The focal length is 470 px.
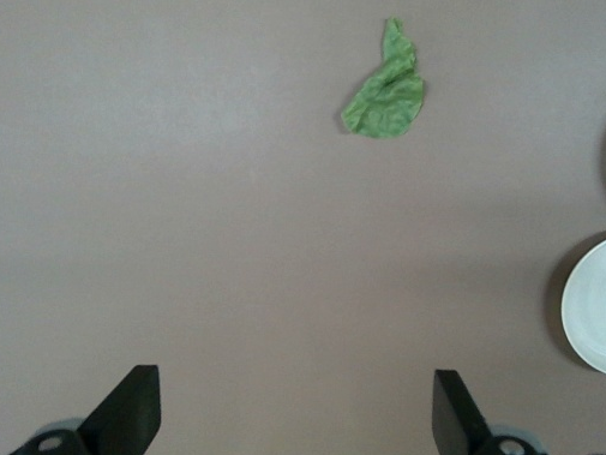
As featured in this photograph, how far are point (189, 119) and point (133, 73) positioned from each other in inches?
3.60

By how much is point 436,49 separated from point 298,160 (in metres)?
0.220

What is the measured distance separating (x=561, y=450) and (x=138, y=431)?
0.696m

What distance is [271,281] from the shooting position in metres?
0.637

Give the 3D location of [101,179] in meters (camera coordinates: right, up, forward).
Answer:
(-0.270, 0.065, 0.635)

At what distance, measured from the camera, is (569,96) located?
554 millimetres

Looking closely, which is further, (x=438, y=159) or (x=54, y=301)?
(x=54, y=301)

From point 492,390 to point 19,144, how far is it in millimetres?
726

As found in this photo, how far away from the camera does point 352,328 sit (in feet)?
2.093

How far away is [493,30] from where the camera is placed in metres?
0.549

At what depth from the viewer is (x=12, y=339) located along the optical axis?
69.3 cm

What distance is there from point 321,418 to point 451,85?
1.597 ft

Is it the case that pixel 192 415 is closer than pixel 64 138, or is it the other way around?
pixel 64 138

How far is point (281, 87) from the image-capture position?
1.931 ft

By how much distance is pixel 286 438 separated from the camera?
678 millimetres

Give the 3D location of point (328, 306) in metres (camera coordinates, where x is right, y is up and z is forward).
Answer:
(0.035, -0.108, 0.635)

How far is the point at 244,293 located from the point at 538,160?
1.389 ft

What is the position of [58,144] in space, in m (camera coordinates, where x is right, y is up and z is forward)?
(-0.327, 0.111, 0.632)

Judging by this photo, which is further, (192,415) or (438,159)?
(192,415)

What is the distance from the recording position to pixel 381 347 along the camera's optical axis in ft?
2.095

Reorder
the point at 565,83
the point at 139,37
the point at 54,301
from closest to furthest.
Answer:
the point at 565,83 → the point at 139,37 → the point at 54,301

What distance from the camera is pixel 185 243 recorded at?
640 millimetres

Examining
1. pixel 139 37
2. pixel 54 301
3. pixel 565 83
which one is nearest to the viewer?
pixel 565 83
